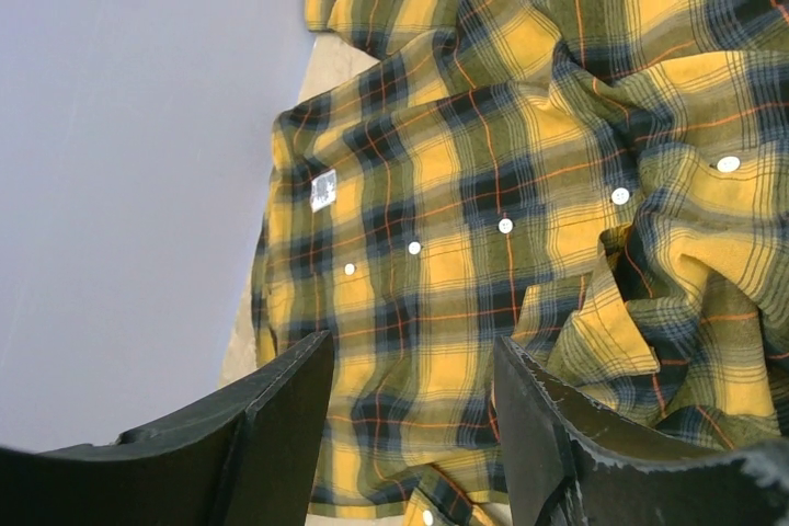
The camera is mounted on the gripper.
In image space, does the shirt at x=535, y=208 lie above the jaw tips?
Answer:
yes
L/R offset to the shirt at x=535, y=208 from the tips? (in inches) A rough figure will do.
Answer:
right by 4 in
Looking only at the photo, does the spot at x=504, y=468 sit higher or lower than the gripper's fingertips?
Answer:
lower
